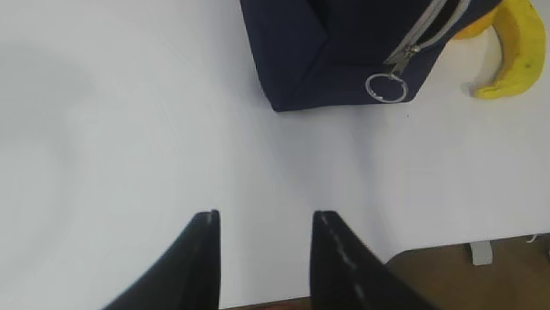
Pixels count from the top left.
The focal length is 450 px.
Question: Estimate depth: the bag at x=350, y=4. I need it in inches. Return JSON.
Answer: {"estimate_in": 10.6}

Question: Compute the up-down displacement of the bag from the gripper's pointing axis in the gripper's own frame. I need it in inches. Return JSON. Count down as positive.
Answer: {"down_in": -1.7}

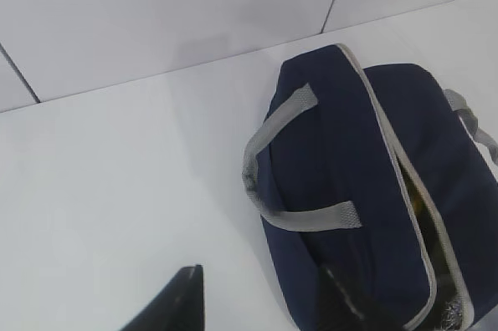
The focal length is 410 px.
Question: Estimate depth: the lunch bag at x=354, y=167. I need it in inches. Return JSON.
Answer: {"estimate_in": 10.5}

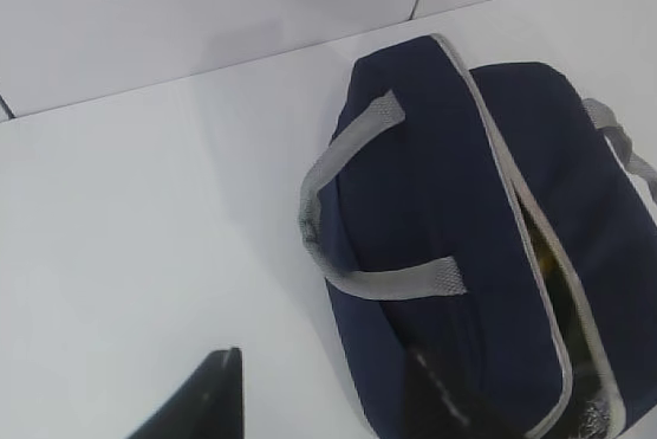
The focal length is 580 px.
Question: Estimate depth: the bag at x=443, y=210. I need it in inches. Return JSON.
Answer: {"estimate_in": 10.8}

